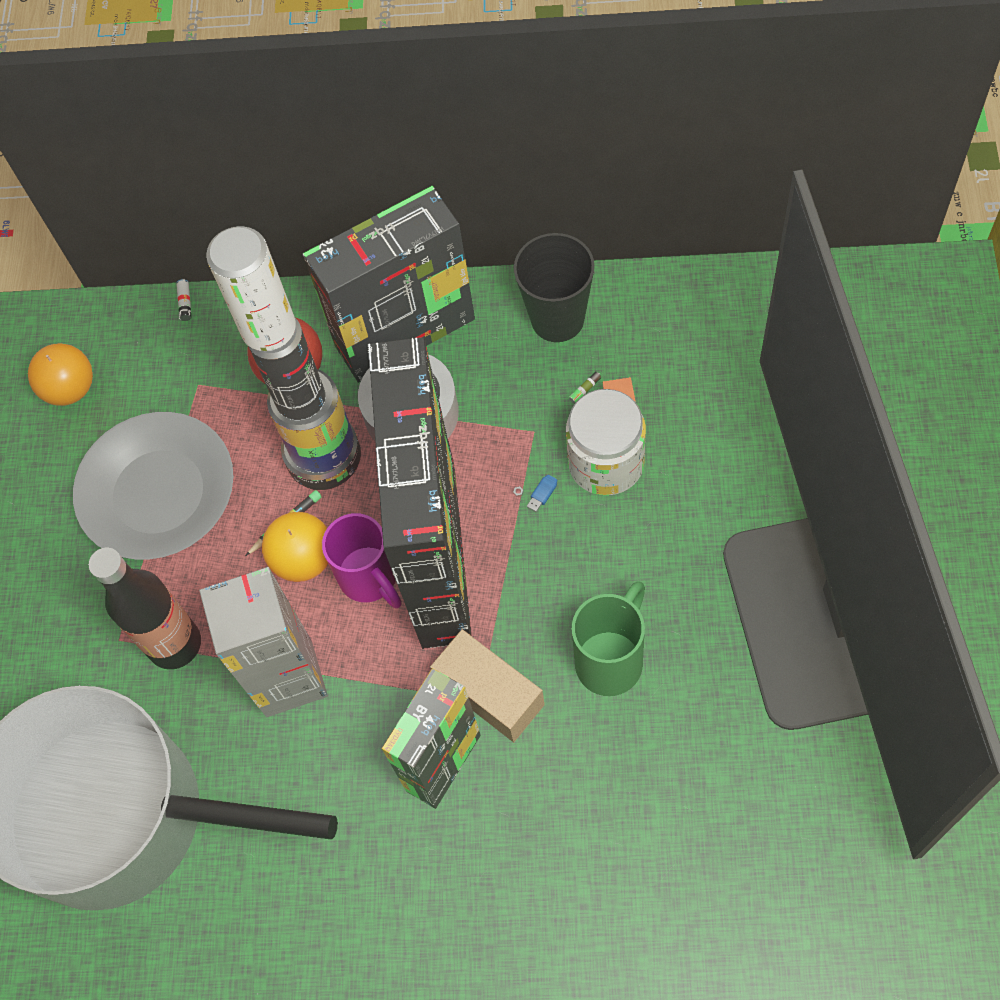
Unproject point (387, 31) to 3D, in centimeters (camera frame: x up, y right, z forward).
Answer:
(53.5, -12.8, 166.3)

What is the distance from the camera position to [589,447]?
1507 mm

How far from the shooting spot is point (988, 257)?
1.684 meters

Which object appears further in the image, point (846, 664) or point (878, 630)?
point (846, 664)

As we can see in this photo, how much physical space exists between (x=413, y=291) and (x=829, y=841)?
71.6cm

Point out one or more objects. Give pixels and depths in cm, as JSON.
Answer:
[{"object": "box", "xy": [418, 491], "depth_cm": 130.1}, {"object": "plug", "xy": [542, 492], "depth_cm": 159.3}]

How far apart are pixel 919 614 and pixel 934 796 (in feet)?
0.567

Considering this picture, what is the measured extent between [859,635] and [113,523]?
812 millimetres

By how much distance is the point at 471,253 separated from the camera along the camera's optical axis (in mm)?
2047

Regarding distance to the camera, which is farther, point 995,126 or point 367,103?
point 995,126

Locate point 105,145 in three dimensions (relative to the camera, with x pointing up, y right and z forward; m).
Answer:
(0.442, -0.492, 1.819)

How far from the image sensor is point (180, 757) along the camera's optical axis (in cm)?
145.5

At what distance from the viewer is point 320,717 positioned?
1515 millimetres

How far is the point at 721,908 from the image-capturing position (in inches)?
55.40

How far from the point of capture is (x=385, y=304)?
1.574 meters

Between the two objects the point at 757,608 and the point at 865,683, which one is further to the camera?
the point at 757,608

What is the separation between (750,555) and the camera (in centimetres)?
154.4

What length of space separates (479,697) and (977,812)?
0.501 metres
